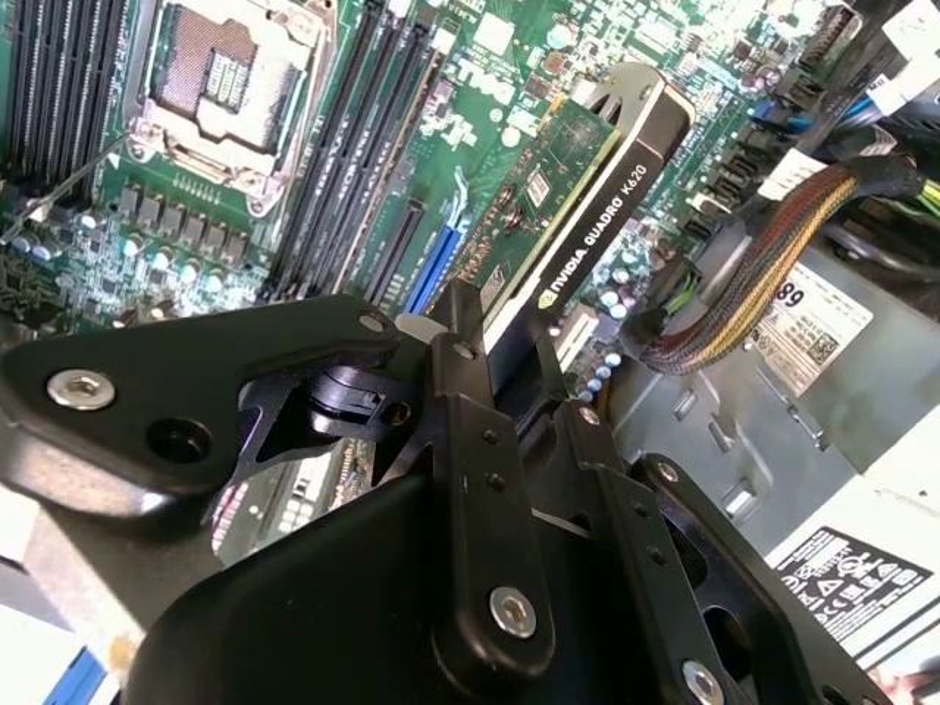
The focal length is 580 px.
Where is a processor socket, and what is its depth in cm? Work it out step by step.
Pixel: (237, 69)
Opposite edges: (146, 77), (311, 115)
Span in pixels = √((311 − 146)² + (115 − 77)²) = 169 px
Actual span ≈ 7.1 cm
Distance from the camera = focal length × actual span / span in pixels = 580 × 7.1 / 169 = 24.4 cm
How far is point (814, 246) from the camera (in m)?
0.238
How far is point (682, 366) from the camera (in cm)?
23.0
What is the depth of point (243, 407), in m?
0.088
